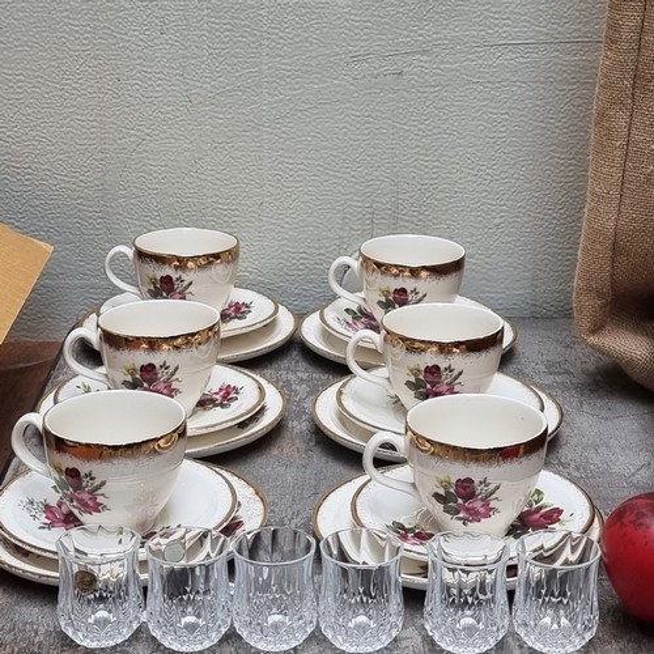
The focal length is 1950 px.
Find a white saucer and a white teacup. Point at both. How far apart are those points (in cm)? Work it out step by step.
White saucer: pixel (410, 567), depth: about 111.2 cm
White teacup: pixel (468, 459), depth: about 110.8 cm
Offset across the image: about 7.0 cm
Depth offset = 111.2 - 110.8 = 0.4 cm
Distance = sqrt(offset across the image^2 + depth offset^2) = sqrt(7.0^2 + 0.4^2) = 7.0 cm
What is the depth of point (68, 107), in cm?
151.4
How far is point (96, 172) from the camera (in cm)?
153.5
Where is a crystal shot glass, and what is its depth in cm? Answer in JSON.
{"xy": [98, 585], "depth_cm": 105.9}
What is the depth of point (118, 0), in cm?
148.0
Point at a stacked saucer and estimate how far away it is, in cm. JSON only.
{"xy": [420, 525], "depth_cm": 115.8}
